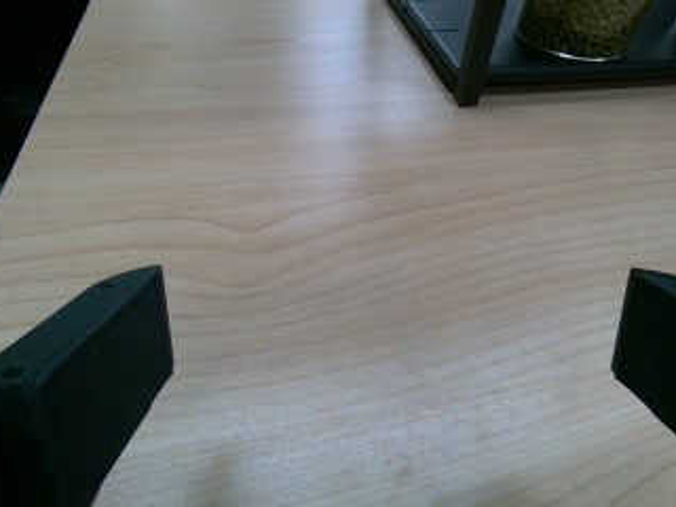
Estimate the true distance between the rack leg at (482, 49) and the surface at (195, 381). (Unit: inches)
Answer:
~7.3 in
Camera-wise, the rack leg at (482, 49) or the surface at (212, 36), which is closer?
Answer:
the rack leg at (482, 49)
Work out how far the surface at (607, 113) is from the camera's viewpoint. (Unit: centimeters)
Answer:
~22.8 cm
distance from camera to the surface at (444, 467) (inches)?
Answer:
~4.4 in
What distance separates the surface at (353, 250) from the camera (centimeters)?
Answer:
~16.1 cm
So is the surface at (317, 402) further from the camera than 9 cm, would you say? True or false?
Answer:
true
